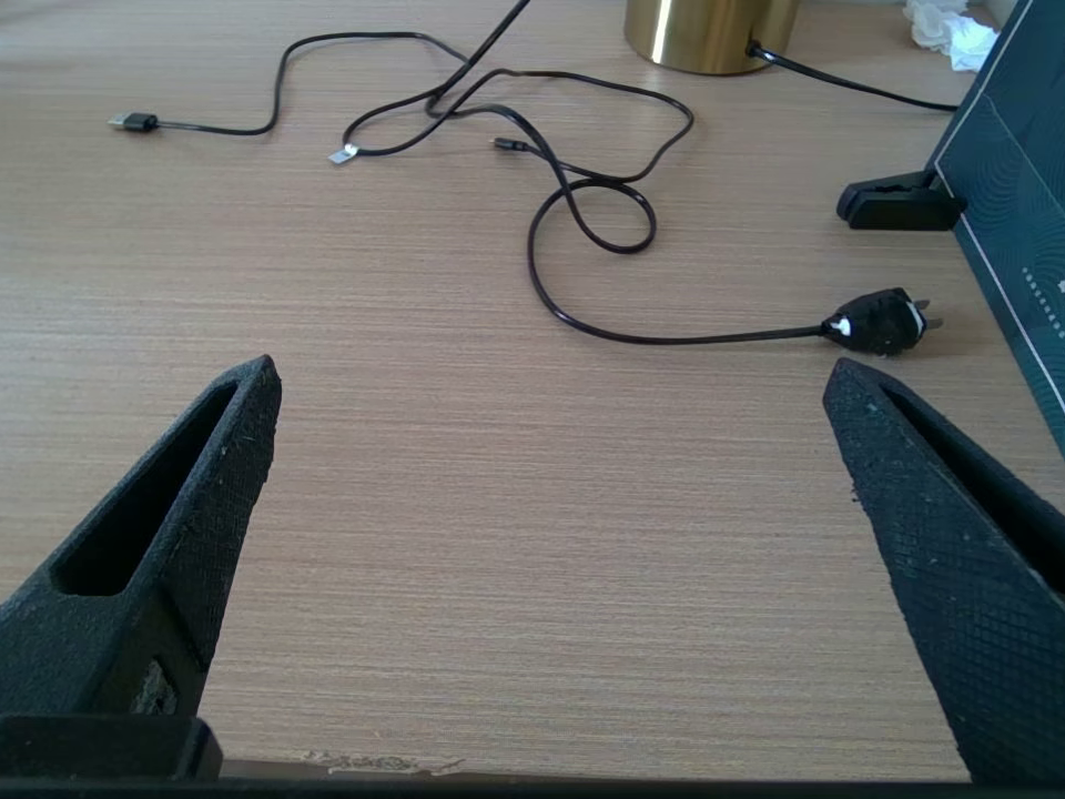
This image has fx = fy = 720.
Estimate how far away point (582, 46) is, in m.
0.51
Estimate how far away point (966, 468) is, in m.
0.09
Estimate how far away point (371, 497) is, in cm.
29.8
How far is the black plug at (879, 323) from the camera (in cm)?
34.9
